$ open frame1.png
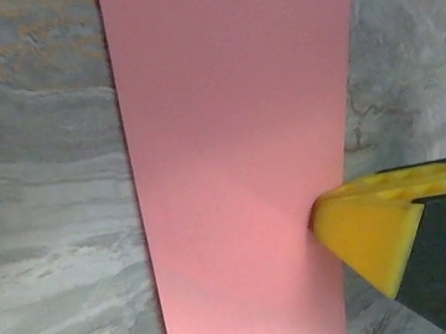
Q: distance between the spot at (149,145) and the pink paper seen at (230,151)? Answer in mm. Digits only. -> 31
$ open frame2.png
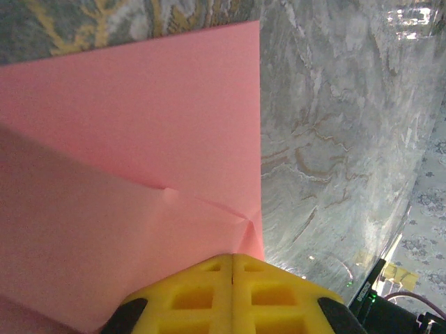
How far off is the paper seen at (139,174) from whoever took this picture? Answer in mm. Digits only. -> 58
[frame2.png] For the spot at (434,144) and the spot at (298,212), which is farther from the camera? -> spot at (434,144)
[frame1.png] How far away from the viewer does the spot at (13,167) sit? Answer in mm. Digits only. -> 101
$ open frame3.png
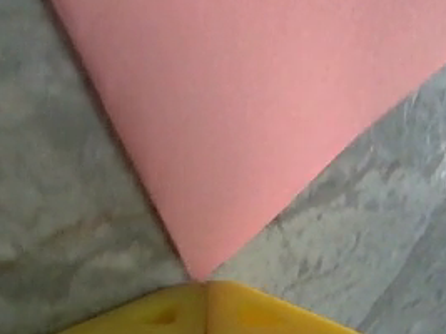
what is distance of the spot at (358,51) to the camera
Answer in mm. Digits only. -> 97
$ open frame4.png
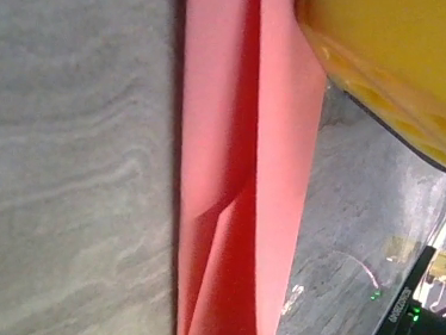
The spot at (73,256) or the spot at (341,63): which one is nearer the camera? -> spot at (73,256)
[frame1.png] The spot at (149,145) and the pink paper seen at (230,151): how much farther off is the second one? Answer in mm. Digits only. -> 23
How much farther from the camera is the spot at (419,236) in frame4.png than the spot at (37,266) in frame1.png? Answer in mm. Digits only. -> 244
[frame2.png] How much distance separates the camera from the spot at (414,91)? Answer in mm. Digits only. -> 253
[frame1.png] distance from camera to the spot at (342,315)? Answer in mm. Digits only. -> 224
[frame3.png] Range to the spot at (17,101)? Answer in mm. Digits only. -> 69
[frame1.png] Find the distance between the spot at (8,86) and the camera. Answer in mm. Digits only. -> 98
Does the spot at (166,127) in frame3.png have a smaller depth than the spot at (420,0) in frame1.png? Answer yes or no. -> yes
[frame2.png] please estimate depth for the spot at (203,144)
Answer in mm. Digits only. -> 69
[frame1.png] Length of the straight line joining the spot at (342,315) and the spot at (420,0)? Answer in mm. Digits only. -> 149
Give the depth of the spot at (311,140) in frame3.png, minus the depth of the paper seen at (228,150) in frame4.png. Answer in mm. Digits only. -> 26
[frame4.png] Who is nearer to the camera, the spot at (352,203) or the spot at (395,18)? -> spot at (395,18)
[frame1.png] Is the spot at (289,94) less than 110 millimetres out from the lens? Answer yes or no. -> no
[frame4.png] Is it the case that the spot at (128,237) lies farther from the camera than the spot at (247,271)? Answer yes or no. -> no
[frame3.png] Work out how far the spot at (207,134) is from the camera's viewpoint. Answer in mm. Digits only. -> 86
